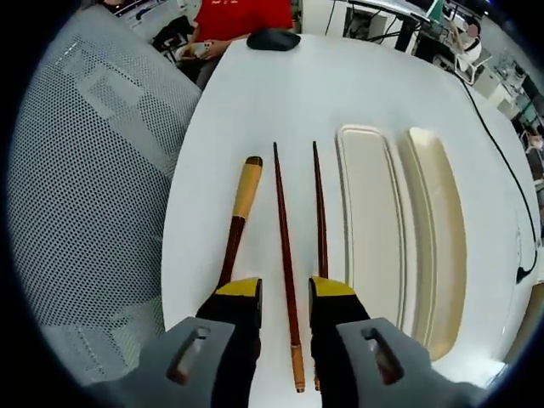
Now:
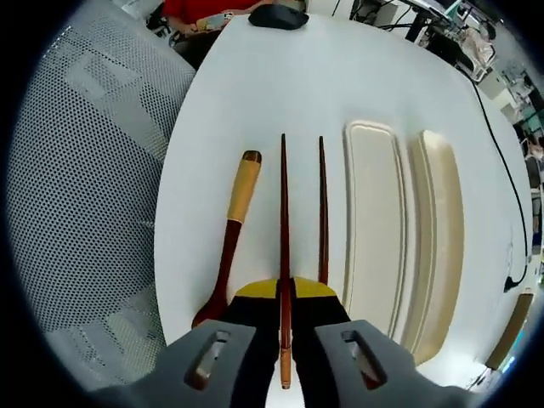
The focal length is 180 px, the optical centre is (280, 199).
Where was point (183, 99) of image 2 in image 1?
[189, 118]
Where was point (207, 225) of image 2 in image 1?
[212, 228]
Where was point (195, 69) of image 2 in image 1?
[200, 89]
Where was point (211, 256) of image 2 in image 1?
[215, 256]
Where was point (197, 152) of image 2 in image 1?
[202, 163]
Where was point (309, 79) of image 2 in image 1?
[302, 93]
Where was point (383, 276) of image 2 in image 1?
[384, 271]
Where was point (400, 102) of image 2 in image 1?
[389, 106]
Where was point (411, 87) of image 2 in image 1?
[400, 91]
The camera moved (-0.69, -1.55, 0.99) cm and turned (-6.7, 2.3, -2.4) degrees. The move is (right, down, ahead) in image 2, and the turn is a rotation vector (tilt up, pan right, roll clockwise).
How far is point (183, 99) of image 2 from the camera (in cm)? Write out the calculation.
In image 1: (189, 118)
Lens distortion: too large to triangulate
Estimated depth ≈ 16.6 cm
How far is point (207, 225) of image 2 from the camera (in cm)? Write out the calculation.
In image 1: (212, 228)
Lens distortion: small
Without the rotation = (212, 228) rotated by (6.7, -2.3, 2.4) degrees = (204, 204)
Shift in y = 204 - 225 = -21 px
Pixels from centre = 204 - 199 = 5 px
Depth = (focal length × move down - pixels from centre × move ahead) / shift = (180 × (-1.55) - 5 × 0.99) / (-21) = (-279 - 4.95) / (-21) = -283.95 / (-21) = 13.5 cm
